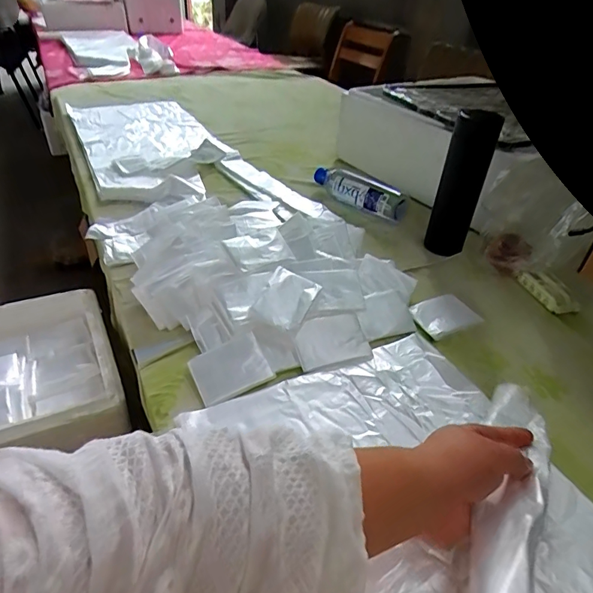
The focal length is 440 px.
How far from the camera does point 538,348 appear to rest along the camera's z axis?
57.3 centimetres

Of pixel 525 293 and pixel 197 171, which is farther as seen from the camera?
pixel 197 171

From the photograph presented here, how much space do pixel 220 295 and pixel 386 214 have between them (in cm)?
37.6

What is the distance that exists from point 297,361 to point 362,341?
0.09m

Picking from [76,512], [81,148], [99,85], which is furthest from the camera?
[99,85]

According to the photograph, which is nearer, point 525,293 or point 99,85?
point 525,293

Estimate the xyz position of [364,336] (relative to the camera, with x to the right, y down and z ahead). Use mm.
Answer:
(86, 51, 559)

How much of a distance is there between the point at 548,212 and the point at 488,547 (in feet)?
1.71

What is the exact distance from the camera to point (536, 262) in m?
0.63

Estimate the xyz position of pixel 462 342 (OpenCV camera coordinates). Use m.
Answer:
(0.217, 0.060, 0.577)

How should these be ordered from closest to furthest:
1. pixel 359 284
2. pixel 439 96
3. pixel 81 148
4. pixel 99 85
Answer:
pixel 359 284 → pixel 439 96 → pixel 81 148 → pixel 99 85

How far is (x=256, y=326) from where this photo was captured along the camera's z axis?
1.758 feet

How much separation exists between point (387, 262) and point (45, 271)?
4.986 ft

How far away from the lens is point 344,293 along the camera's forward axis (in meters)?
0.58

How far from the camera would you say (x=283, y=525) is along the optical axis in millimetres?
265

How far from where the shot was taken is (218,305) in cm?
55.8

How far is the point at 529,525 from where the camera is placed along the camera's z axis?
330 millimetres

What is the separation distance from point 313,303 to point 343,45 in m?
2.12

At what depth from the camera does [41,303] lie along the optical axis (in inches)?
27.60

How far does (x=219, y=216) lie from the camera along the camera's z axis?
27.41 inches

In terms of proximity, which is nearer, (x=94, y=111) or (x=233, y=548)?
(x=233, y=548)

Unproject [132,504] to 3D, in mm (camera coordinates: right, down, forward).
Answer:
(-85, 108, 230)

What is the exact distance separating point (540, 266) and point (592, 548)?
372mm
